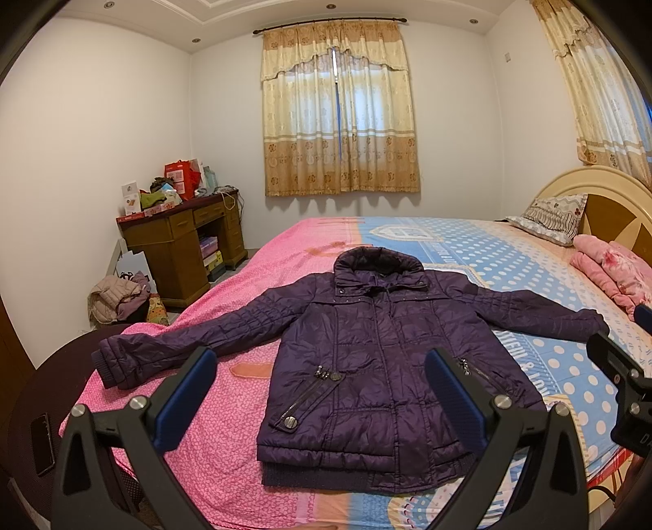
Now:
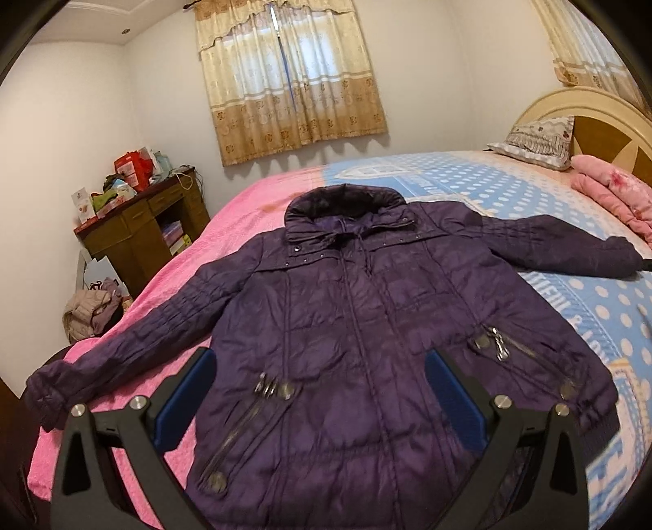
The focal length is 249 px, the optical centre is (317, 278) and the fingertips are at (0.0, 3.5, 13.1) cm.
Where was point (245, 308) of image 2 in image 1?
[307, 326]
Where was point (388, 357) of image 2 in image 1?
[398, 365]
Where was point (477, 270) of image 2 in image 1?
[462, 325]
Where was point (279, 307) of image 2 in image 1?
[331, 329]
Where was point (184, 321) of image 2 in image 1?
[260, 326]
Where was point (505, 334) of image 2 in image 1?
[470, 364]
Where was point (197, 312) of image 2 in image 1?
[271, 322]
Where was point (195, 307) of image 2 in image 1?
[269, 318]
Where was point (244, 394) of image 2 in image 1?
[307, 376]
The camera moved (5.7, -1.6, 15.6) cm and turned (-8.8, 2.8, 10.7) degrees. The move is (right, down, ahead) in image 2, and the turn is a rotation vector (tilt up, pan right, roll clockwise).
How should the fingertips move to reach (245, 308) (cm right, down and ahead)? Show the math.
Match in image 1: (307, 326)
Lens distortion: small
Without the rotation = (307, 326) rotated by (8.8, -2.8, -10.7) degrees = (301, 290)
Disparity in x = 301 - 245 = 56 px
Pixels from centre = 301 - 317 = -16 px
Depth = (focal length × move right - pixels from centre × move ahead) / disparity = (249 × 5.7 - (-16) × 15.6) / 56 = (1419.3 - (-249.6)) / 56 = 1668.9 / 56 = 29.8 cm
Right of the camera ≈ -8.9 cm
Down from the camera ≈ 3.7 cm
Offset = (right, down, depth) - fingertips = (-8.9, 3.7, 29.8) - (0.0, 3.5, 13.1) = (-8.9, 0.2, 16.7) cm
Between the fingers? no
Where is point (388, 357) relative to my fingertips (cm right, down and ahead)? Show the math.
Match in image 1: (398, 365)
Lens distortion: too large to triangulate
Estimated depth ≈ 20.1 cm
Right of the camera ≈ 6.1 cm
Down from the camera ≈ 6.8 cm
Offset = (right, down, depth) - fingertips = (6.1, 6.8, 20.1) - (0.0, 3.5, 13.1) = (6.1, 3.3, 7.0) cm
Between the fingers? no
